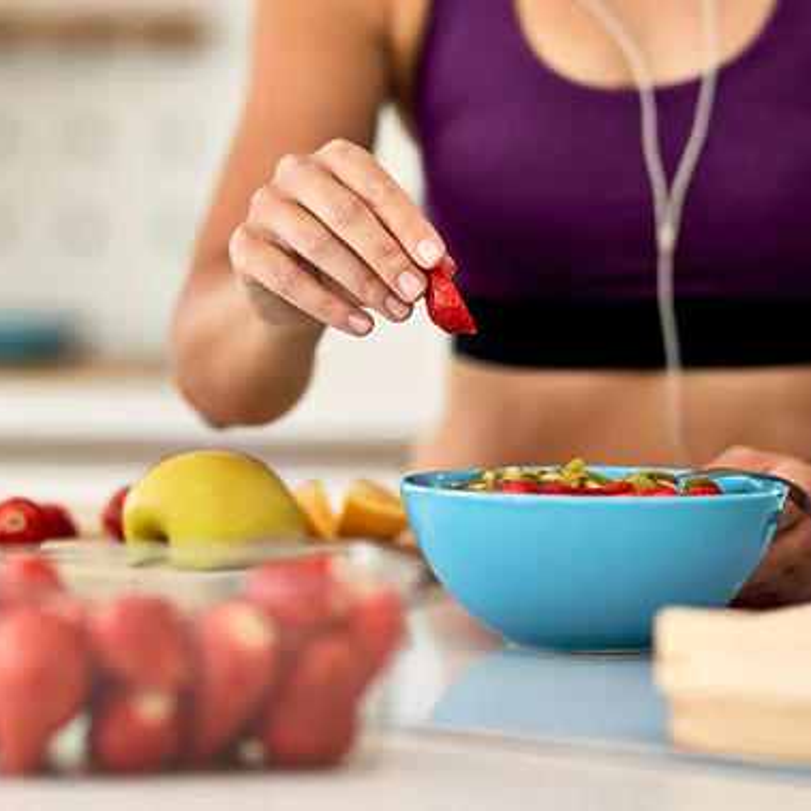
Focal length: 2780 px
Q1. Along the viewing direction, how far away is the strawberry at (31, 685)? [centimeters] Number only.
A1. 89.9

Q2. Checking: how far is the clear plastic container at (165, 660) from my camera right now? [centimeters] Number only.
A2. 89.8

